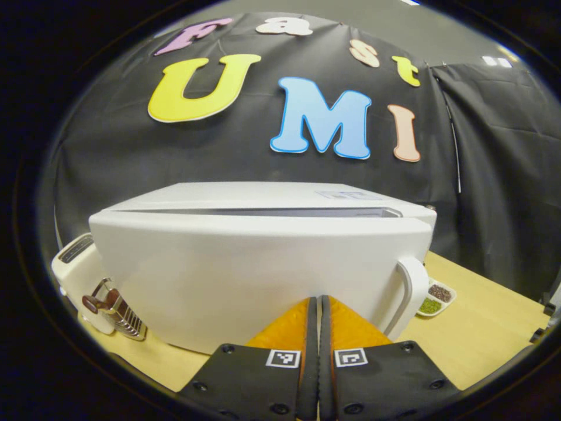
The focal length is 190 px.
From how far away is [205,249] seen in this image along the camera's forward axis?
0.12 m

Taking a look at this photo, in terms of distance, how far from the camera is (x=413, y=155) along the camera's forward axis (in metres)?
0.63

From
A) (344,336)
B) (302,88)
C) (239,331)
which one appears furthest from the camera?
(302,88)

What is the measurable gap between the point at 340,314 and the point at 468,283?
0.59 m

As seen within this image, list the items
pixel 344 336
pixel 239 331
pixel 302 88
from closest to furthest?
pixel 344 336, pixel 239 331, pixel 302 88

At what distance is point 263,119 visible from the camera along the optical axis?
49.3cm

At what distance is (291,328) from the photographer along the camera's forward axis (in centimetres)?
9.0

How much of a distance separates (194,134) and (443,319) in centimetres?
81.0

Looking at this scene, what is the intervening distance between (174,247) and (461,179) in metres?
1.11

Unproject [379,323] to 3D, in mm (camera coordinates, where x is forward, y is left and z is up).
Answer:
(142, -97, -137)

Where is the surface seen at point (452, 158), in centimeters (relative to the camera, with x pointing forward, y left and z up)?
(62.4, -86.5, 32.4)

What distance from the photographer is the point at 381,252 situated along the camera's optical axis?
0.413 feet

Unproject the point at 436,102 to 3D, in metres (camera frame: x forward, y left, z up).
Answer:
(0.595, -0.822, 0.720)

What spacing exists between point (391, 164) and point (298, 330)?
2.419 ft

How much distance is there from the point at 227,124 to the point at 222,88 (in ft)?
0.48

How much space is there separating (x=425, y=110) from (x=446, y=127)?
0.17 metres

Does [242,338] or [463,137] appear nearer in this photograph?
[242,338]

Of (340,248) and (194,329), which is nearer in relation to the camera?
(340,248)

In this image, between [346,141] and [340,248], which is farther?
[346,141]

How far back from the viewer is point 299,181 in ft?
1.84

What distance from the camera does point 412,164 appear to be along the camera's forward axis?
2.089ft

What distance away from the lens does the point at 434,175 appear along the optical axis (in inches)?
25.70

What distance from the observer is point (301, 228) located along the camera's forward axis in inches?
4.87
